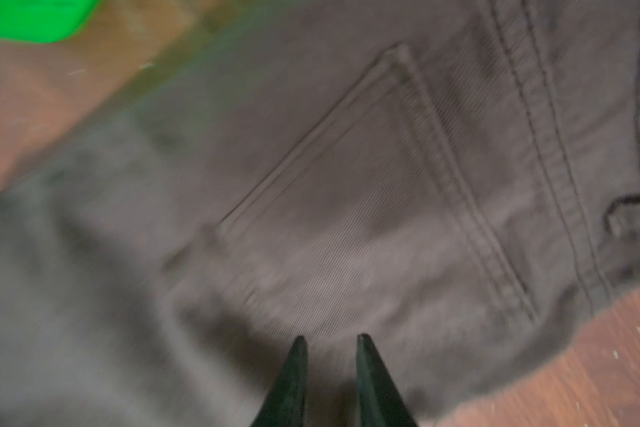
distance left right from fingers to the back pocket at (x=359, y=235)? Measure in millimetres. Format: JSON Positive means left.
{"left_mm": -10}
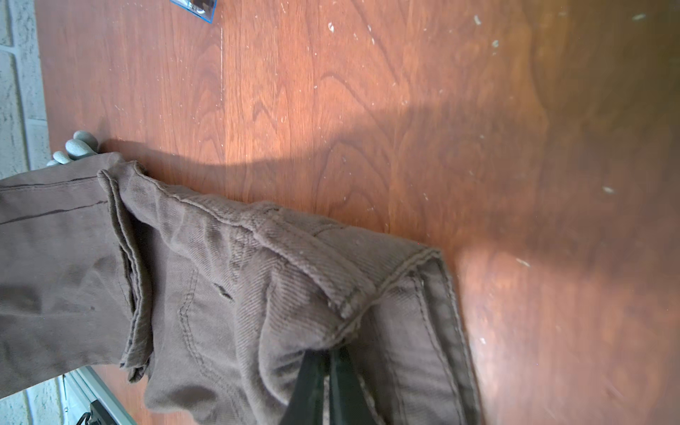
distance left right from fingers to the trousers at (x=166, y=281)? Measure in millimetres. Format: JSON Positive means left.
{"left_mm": 179}
